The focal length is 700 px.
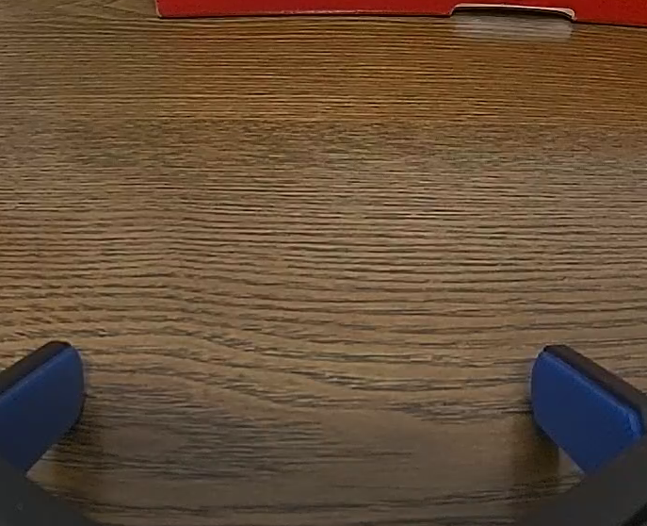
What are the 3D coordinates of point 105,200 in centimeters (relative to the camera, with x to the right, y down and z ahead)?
(-6.6, -1.8, 20.5)

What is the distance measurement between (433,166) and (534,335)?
0.232ft

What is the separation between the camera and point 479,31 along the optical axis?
11.37 inches

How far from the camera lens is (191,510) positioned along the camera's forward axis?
0.448ft

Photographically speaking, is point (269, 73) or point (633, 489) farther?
point (269, 73)

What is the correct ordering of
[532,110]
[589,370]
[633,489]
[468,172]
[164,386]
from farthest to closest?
[532,110], [468,172], [164,386], [589,370], [633,489]

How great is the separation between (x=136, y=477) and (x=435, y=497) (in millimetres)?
62

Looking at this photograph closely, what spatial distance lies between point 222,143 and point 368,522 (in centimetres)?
13.5

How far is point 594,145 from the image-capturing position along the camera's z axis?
0.754 ft

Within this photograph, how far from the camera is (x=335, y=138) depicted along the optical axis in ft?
0.754

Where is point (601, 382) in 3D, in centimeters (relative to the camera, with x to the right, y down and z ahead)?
(4.9, 2.2, 11.8)

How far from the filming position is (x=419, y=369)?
0.538ft

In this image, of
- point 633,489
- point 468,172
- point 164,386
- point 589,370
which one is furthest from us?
point 468,172

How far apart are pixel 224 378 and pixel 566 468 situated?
3.14 inches

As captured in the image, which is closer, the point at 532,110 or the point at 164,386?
the point at 164,386

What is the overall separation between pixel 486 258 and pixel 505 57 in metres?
0.120

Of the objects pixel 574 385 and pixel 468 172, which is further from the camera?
pixel 468 172

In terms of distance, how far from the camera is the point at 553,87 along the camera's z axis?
25.7 cm

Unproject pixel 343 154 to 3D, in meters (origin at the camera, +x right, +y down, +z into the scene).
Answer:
(0.006, -0.034, 0.223)

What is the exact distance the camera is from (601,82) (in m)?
0.262

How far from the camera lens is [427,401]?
0.516ft

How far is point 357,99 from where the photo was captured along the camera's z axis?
0.811 feet

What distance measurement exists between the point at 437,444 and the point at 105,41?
8.64 inches
